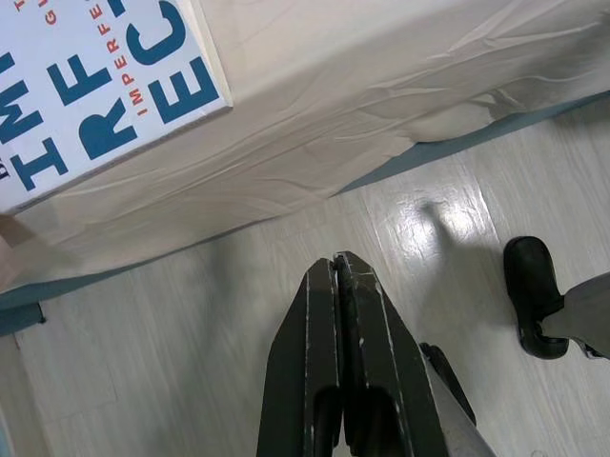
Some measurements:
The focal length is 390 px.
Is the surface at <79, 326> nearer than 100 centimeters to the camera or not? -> Yes
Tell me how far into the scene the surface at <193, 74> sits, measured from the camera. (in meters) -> Around 0.222 meters.
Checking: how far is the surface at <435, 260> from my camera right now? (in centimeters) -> It's about 64.3 centimeters away.
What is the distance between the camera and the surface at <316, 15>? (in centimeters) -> Around 22.2 centimeters.
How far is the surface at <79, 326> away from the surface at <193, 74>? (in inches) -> Close to 26.7 inches.
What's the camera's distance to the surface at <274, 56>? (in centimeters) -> Somewhere near 23.0 centimeters.
